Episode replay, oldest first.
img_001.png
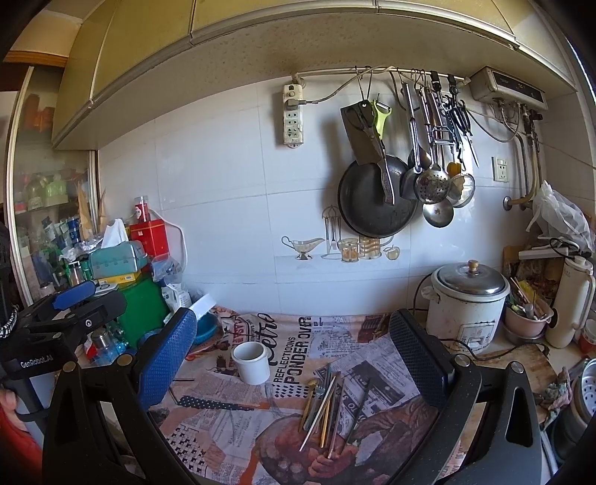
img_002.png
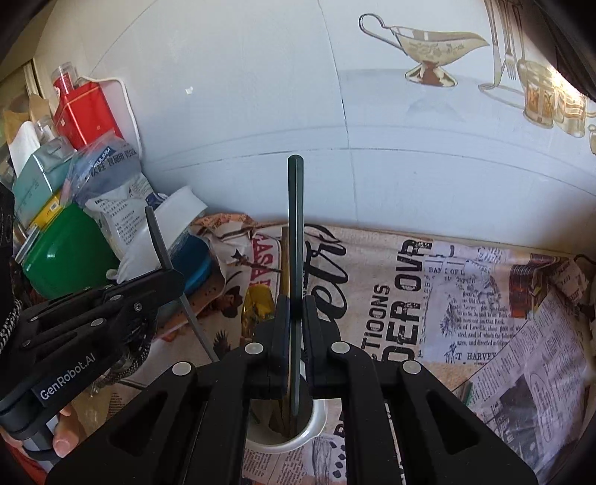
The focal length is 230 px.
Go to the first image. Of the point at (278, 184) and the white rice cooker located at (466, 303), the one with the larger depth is the point at (278, 184).
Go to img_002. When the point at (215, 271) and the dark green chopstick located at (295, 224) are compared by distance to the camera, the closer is the dark green chopstick located at (295, 224).
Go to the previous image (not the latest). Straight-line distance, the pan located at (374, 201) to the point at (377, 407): 51.2 centimetres.
